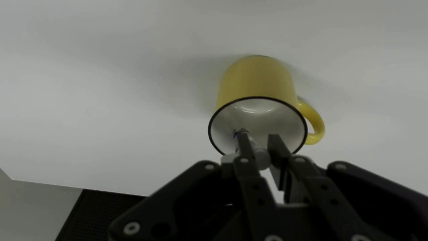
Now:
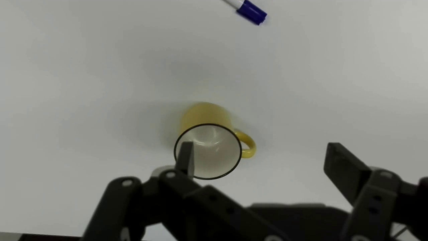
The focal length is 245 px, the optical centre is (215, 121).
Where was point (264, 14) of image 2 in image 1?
out of view
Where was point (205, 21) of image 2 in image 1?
out of view
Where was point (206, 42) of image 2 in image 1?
out of view
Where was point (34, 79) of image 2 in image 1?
[29, 39]
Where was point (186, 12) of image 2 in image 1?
out of view
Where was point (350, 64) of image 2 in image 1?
out of view
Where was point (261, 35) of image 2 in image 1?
out of view
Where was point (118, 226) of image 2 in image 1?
on the gripper
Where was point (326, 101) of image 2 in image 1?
out of view
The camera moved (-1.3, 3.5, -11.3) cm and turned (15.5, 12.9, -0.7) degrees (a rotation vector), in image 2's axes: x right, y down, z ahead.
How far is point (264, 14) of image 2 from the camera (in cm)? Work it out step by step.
Match in image 1: out of view, so can't triangulate
Depth ≈ 33.5 cm
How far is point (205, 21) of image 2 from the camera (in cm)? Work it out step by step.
Match in image 1: out of view, so can't triangulate
Depth ≈ 33.9 cm
